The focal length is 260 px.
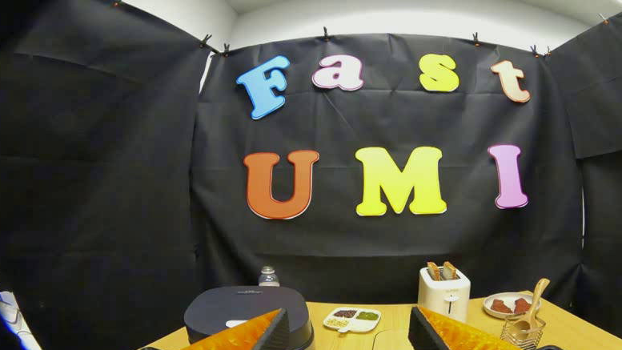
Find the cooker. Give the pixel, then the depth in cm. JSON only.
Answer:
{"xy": [255, 303], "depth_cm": 40.3}

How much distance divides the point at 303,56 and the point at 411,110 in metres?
0.602

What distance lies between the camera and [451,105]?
0.938 m

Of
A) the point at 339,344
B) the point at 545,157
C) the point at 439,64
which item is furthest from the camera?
the point at 439,64

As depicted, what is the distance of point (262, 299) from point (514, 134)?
1142mm

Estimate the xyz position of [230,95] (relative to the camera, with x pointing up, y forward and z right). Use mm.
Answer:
(441, 1160, -403)

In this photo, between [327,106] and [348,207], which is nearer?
[348,207]

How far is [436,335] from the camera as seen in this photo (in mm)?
89

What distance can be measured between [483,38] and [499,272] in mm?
1375

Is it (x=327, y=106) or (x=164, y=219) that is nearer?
(x=164, y=219)

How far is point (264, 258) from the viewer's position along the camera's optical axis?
3.163 ft

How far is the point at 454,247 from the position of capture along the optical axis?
815 millimetres

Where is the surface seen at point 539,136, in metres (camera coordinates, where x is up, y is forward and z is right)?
(0.238, 0.790, 0.998)

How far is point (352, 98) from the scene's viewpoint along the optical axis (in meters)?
1.045

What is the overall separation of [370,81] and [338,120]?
260mm

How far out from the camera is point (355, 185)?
968 millimetres

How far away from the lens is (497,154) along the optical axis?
32.79 inches

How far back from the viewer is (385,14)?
1.162 m
